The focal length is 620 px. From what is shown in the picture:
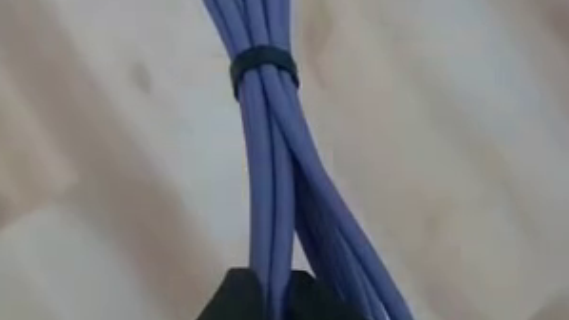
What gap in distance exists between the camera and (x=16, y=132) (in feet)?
1.004

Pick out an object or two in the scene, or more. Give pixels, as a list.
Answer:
- purple USB cable (267, 130)

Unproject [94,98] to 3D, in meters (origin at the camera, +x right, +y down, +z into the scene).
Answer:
(-0.099, -0.032, 0.317)

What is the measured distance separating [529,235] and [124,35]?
0.779 feet

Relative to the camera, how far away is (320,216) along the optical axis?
0.115 m

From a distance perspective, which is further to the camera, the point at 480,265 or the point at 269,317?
the point at 480,265

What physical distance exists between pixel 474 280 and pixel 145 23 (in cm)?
21.8

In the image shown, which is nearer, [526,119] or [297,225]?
[297,225]

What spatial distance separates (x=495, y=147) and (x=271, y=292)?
0.279 m

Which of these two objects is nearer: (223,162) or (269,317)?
(269,317)

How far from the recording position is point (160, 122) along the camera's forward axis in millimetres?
321

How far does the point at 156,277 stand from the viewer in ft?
0.991

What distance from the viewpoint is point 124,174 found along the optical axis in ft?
1.021

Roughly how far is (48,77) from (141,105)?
51 mm

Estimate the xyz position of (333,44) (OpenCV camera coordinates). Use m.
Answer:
(0.026, -0.062, 0.348)

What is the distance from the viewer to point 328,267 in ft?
0.373

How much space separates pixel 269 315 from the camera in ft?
0.299

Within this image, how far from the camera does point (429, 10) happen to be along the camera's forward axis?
363mm
